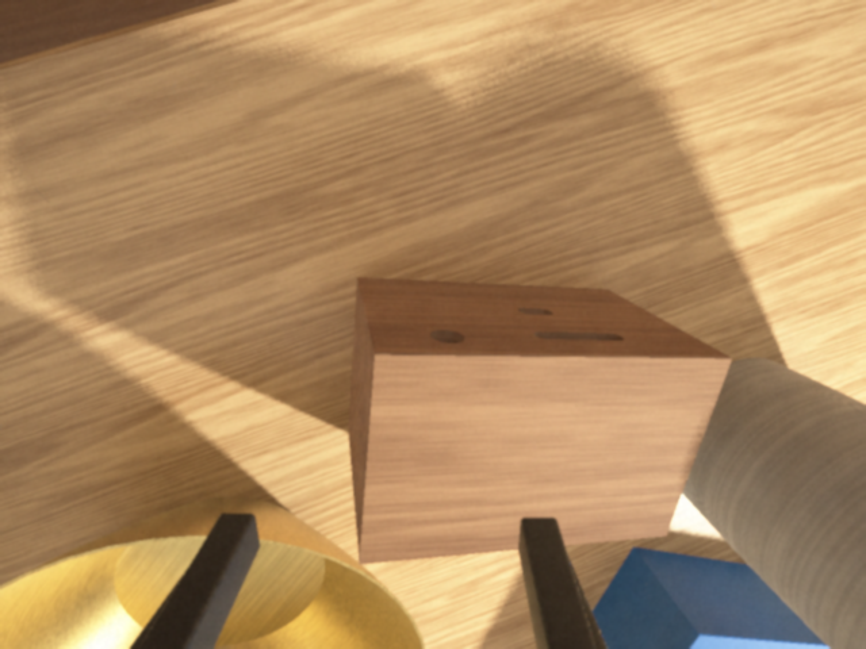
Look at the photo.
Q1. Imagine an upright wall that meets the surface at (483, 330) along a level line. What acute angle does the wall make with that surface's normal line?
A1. 90 degrees

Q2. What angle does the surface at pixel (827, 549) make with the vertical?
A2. 0 degrees

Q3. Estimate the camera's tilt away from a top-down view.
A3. 25 degrees

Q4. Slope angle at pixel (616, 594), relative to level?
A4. 90 degrees

